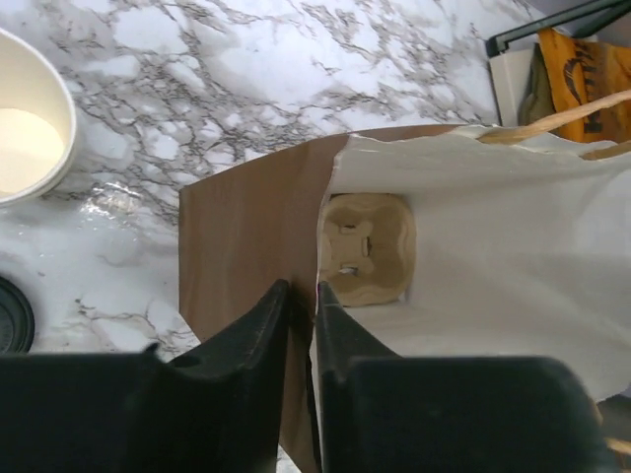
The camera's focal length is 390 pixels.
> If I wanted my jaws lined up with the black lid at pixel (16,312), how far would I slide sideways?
For the black lid at pixel (16,312): 8.3 in left.
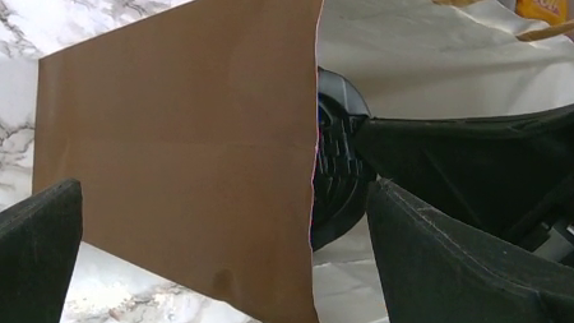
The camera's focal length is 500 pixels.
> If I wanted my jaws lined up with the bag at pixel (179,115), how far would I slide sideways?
For the bag at pixel (179,115): 0.8 in left.
